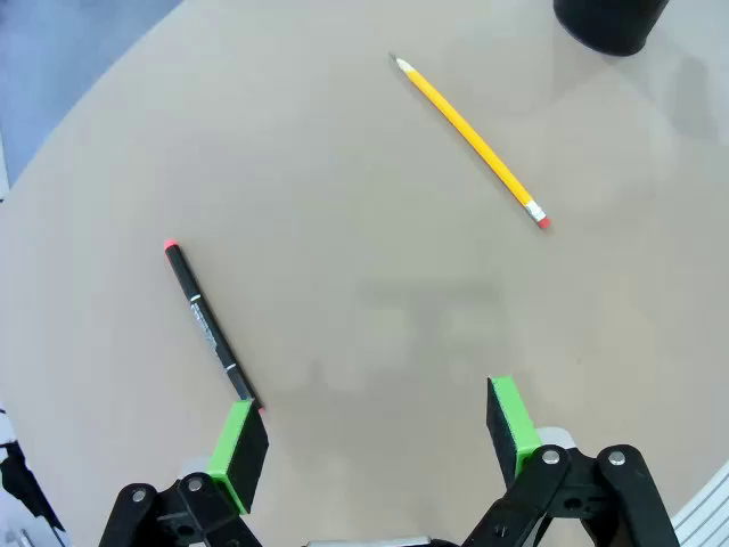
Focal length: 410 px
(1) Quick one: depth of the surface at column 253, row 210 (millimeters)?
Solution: 274 millimeters
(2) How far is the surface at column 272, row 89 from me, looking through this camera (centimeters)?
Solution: 28.2 centimeters
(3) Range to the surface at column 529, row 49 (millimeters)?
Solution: 253 millimeters
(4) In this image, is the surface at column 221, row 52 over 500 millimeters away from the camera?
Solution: nope
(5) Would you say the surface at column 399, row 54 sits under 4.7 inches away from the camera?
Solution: nope
